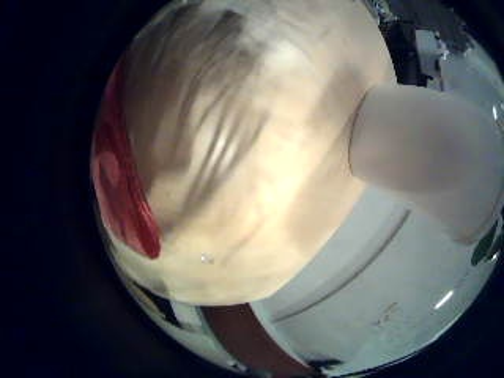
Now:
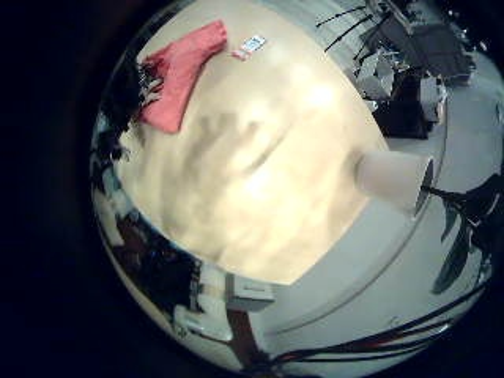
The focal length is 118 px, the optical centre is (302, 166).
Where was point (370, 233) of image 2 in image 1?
[359, 210]
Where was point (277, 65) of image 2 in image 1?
out of view
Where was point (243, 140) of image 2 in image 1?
out of view
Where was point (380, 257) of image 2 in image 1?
[373, 239]
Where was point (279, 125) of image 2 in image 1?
out of view
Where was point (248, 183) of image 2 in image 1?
out of view
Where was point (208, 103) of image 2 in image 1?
out of view
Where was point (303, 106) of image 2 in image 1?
out of view
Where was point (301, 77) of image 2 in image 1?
out of view
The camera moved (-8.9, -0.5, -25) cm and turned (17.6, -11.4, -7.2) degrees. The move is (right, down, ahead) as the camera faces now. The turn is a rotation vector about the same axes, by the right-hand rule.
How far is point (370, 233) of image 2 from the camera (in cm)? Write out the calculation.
In image 1: (359, 210)
Lens distortion: too large to triangulate
Estimated depth: about 68.3 cm
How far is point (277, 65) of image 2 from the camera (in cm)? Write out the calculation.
In image 1: out of view, so can't triangulate
Estimated depth: about 23.2 cm
